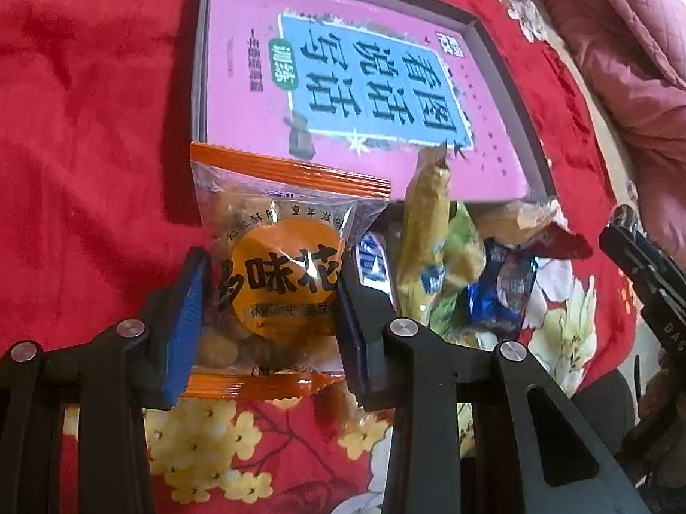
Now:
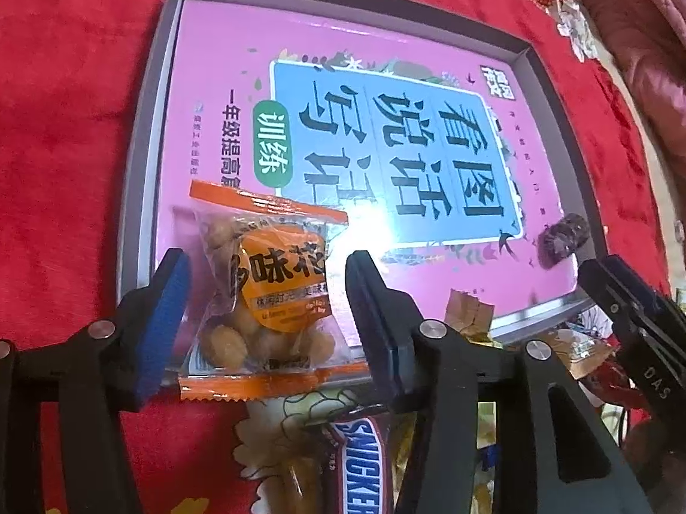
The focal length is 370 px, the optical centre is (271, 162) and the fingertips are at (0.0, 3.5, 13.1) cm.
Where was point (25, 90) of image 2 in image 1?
[101, 16]
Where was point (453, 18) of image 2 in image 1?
out of view
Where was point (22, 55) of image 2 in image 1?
out of view
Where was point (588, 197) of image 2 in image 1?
[531, 135]
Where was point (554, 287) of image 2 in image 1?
[504, 189]
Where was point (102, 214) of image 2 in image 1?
[166, 100]
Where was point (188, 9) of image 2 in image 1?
out of view
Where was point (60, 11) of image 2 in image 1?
out of view
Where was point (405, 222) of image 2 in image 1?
[380, 122]
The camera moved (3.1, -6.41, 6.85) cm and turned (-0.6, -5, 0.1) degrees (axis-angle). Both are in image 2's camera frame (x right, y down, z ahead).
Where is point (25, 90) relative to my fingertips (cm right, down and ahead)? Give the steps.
In image 1: (101, 16)
Lens distortion: too large to triangulate
Estimated depth: about 16.2 cm
Right of the camera: about -13.1 cm
Down from the camera: about -3.8 cm
Offset = (right, down, depth) - fingertips = (-13.1, -3.8, 16.2) - (0.0, 3.5, 13.1) = (-13.1, -7.3, 3.1) cm
Would the fingertips close on that exact spot? no
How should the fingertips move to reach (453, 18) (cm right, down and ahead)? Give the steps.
In image 1: out of view, so can't triangulate
Estimated depth: about 24.7 cm
Right of the camera: about 14.1 cm
Down from the camera: about -11.2 cm
Offset = (right, down, depth) - fingertips = (14.1, -11.2, 24.7) - (0.0, 3.5, 13.1) = (14.1, -14.7, 11.6) cm
Would the fingertips close on that exact spot? no
